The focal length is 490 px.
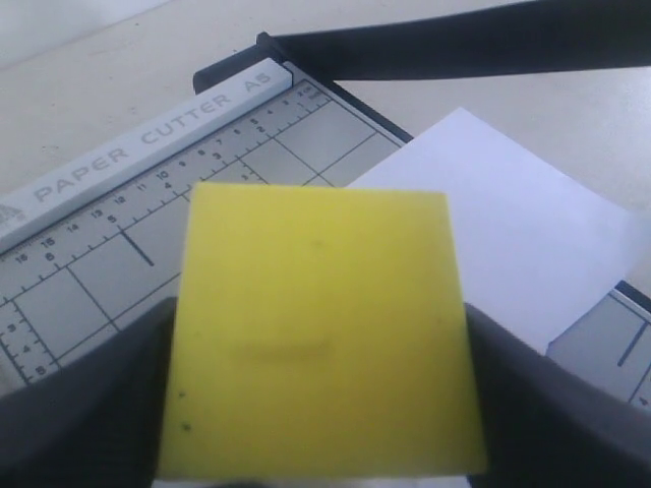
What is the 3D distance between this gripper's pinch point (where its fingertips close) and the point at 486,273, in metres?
0.09

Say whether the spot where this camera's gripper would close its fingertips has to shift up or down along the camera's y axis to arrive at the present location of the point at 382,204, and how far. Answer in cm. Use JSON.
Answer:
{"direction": "up", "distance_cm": 3.3}

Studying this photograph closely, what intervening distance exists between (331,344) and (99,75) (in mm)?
265

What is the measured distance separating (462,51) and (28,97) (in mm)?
244

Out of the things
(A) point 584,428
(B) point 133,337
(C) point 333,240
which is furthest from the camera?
(C) point 333,240

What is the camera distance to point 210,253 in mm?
116

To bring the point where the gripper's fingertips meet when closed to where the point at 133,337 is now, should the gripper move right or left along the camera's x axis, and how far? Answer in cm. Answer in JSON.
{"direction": "left", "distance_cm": 3.4}

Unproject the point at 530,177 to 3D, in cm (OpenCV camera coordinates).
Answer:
(9.5, -2.0, 22.2)

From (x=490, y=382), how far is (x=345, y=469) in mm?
32

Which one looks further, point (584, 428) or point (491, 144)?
point (491, 144)

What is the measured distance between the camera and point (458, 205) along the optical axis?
20.8cm

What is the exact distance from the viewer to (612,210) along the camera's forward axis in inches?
8.42

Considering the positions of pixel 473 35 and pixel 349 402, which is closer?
pixel 349 402

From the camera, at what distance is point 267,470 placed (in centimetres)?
9.3

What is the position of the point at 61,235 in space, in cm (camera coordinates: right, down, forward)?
(-9.8, 0.5, 18.9)

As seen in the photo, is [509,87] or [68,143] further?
[509,87]

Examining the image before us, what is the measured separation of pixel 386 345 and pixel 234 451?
0.04 metres

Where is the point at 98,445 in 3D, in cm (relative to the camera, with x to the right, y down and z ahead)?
(-2.8, 2.8, 6.3)

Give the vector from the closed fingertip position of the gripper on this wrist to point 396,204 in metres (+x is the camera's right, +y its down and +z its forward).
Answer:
(0.020, -0.033, 0.004)

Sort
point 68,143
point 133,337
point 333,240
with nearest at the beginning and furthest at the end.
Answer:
point 133,337
point 333,240
point 68,143

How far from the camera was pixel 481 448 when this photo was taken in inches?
3.45

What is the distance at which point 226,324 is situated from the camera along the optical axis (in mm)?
106

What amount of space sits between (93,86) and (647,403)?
0.31 meters

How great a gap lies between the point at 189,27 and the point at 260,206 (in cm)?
25.9

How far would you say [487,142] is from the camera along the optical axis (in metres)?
0.23

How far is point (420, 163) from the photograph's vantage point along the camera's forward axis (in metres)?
0.22

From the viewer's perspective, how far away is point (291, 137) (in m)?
0.23
